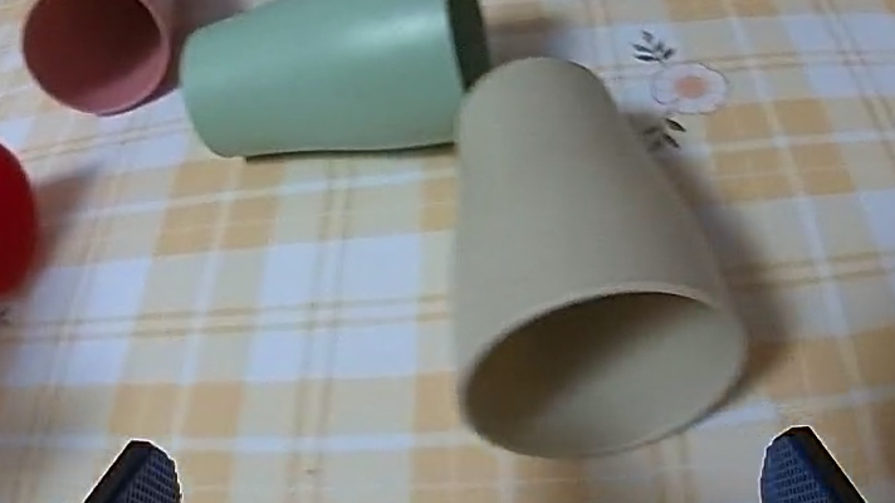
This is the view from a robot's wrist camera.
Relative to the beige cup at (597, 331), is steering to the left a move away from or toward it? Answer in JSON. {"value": "away from"}
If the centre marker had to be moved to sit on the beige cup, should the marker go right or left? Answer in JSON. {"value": "right"}
